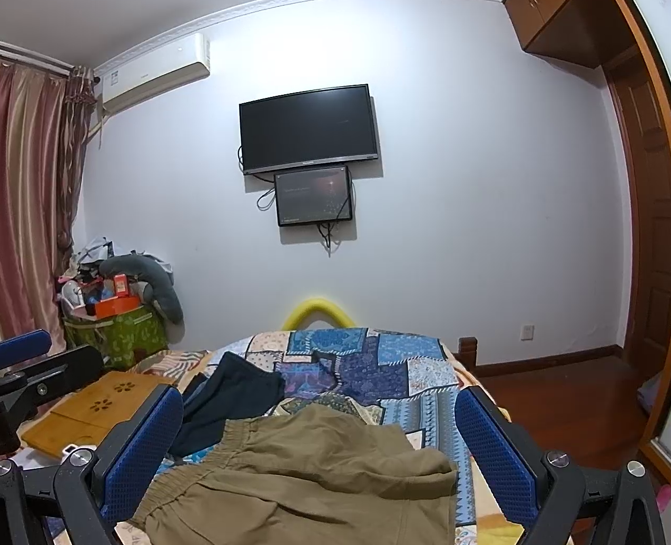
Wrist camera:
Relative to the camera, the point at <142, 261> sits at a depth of 167.0 cm.
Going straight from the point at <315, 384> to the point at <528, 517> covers 84.9 cm.
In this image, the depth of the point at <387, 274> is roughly 174.3 cm.
